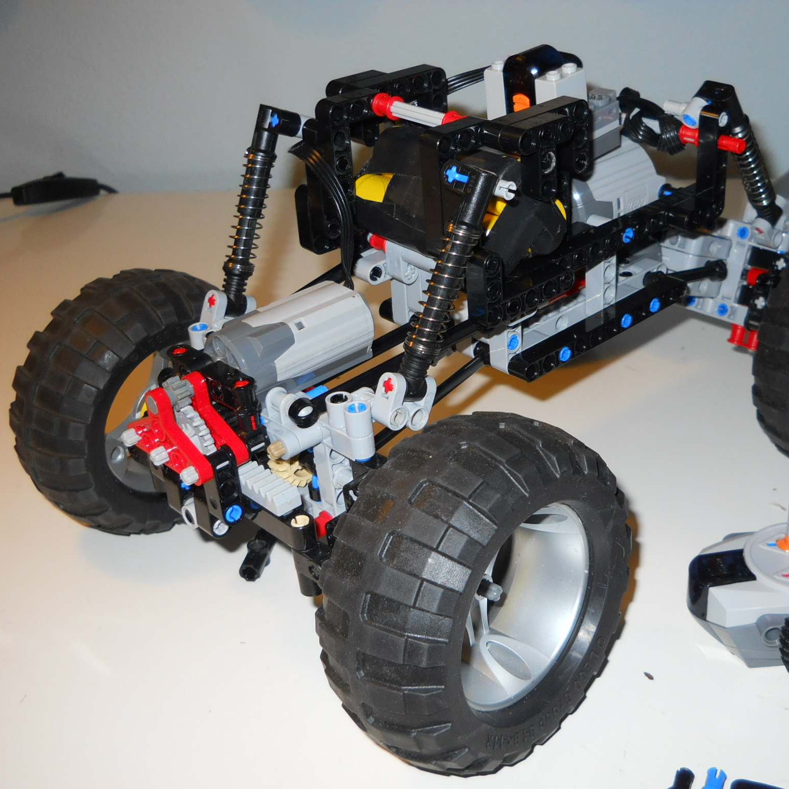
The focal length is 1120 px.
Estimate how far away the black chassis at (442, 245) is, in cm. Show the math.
Edges: (150, 474), (733, 85)
True span ≈ 23.9 cm
Span in the image = √((733 − 150)² + (474 − 85)²) = 701 px
Depth = focal length × true span ÷ span in the image = 1120 × 23.9 ÷ 701 = 38.2 cm
